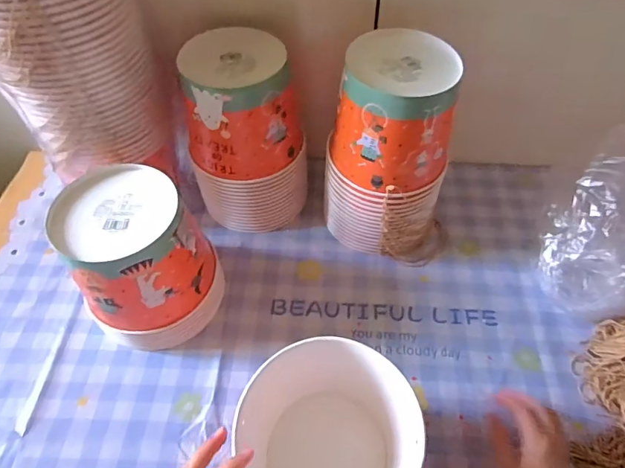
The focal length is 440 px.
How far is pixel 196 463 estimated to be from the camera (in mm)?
360

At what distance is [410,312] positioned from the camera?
58.9cm

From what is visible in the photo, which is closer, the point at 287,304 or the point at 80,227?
the point at 80,227

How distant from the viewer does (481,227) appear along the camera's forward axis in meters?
0.68

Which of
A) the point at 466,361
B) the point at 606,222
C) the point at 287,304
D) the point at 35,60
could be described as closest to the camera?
the point at 35,60

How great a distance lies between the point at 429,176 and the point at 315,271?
0.687 feet

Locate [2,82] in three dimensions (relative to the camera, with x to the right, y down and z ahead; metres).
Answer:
(-0.327, -0.161, 0.475)

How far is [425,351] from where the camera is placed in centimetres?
55.7

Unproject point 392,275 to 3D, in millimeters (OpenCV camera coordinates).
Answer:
(116, 60, 625)

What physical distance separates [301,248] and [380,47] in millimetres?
301

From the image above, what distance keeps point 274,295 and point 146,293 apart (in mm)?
187

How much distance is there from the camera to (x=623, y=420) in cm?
48.2

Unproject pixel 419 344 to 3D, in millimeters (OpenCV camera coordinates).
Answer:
(140, 144, 564)

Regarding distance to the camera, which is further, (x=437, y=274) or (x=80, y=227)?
(x=437, y=274)

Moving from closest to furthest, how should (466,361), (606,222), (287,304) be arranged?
(606,222)
(466,361)
(287,304)

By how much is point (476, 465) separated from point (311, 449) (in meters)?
0.18

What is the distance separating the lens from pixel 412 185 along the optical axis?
53.3cm

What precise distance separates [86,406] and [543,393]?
0.55m

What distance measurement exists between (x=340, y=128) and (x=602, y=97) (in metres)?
0.53

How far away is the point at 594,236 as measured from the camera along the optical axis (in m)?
0.49

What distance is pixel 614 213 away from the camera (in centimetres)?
48.0

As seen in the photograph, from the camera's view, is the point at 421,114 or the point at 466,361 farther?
the point at 466,361

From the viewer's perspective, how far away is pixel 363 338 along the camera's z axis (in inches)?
22.46
